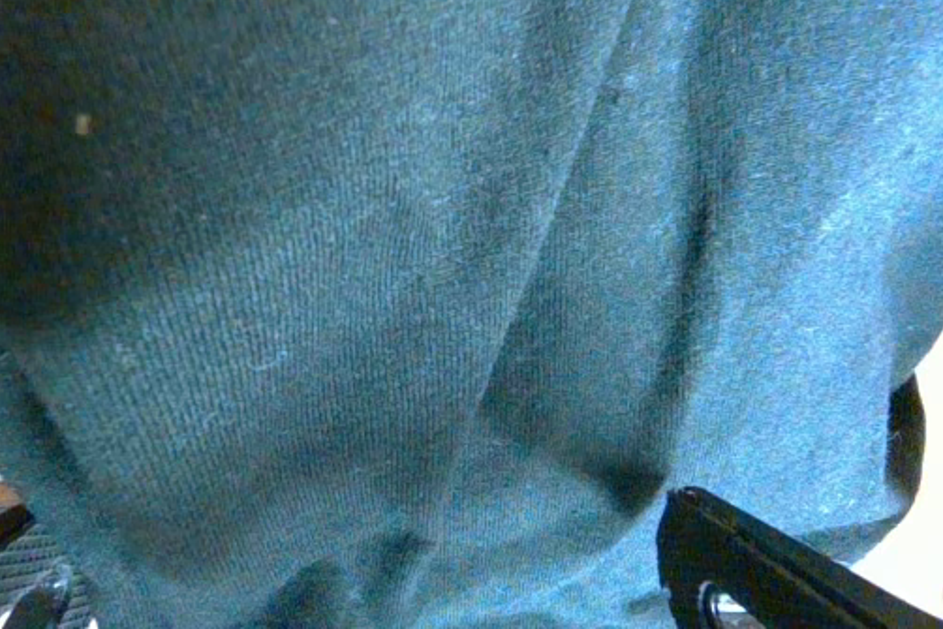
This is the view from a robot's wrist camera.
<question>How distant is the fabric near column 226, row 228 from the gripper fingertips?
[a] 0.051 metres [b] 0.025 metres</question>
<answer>a</answer>
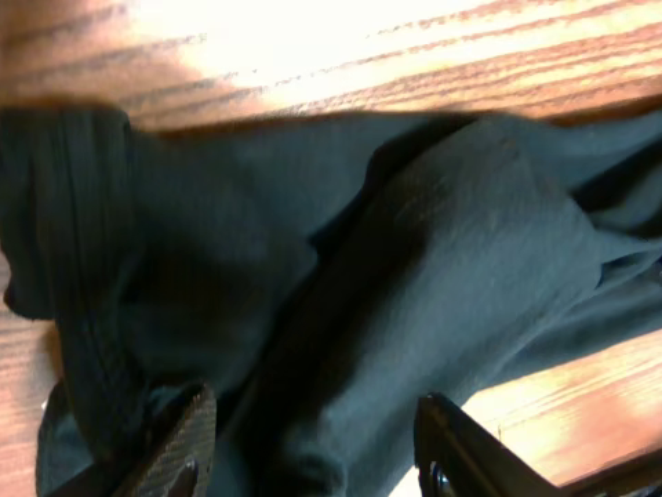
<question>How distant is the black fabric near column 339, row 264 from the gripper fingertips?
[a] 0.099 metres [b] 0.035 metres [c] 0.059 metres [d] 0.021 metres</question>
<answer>c</answer>
